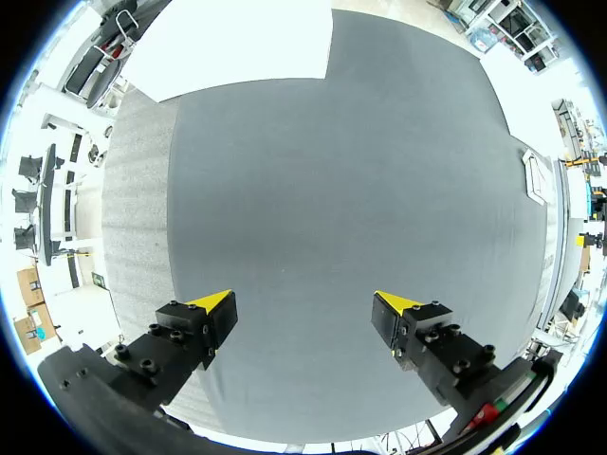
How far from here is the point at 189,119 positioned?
31.2 cm

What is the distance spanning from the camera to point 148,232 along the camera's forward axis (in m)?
0.319

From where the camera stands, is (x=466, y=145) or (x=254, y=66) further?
(x=466, y=145)

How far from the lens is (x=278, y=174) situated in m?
0.314

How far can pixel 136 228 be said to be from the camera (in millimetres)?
319

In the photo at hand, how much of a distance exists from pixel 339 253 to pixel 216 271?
0.688 feet

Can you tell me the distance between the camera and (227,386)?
1.071 ft

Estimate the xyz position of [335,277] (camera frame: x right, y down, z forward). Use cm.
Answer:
(5.2, 8.4, 31.7)

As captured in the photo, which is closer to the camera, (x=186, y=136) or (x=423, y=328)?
(x=423, y=328)

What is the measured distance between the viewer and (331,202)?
314mm

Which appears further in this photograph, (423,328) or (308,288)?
(308,288)

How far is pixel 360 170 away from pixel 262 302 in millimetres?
277

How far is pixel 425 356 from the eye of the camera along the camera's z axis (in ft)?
0.182

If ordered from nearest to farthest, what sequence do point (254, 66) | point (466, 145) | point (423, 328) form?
point (423, 328), point (254, 66), point (466, 145)

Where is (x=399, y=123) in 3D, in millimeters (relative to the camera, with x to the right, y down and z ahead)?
(181, -191, 309)

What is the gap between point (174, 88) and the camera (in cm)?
26.2

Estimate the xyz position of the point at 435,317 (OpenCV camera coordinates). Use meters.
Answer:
(0.059, 0.040, 0.068)

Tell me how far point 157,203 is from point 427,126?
55.4 centimetres

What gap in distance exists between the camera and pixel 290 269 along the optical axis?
31.8 cm

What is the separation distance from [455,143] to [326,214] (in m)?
0.327

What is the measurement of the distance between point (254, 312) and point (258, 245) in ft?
0.391

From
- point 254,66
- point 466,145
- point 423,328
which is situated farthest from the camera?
point 466,145

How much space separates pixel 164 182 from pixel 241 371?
412 mm
